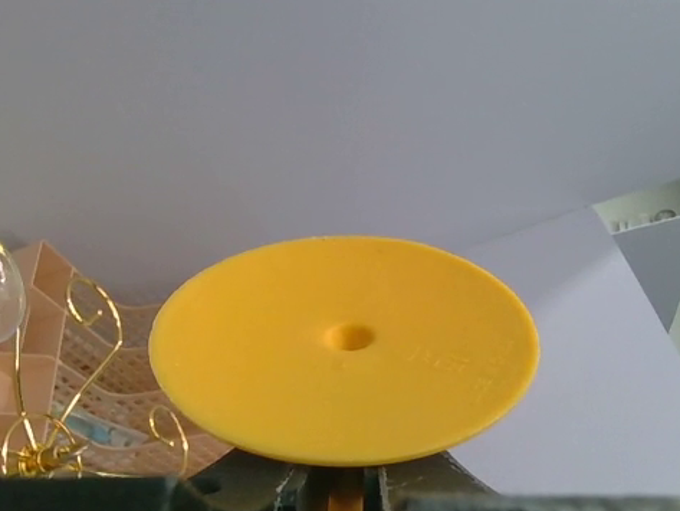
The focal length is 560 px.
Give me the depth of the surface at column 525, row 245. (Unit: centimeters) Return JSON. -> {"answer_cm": 103.5}
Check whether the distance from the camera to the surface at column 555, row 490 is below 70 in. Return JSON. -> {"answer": true}
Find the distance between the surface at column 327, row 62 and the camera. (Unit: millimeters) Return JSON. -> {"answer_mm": 697}
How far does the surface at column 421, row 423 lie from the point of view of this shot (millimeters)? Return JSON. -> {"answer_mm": 87}
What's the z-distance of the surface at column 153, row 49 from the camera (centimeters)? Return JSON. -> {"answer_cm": 64.0}
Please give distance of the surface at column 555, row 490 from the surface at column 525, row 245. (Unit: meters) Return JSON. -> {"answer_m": 0.438}
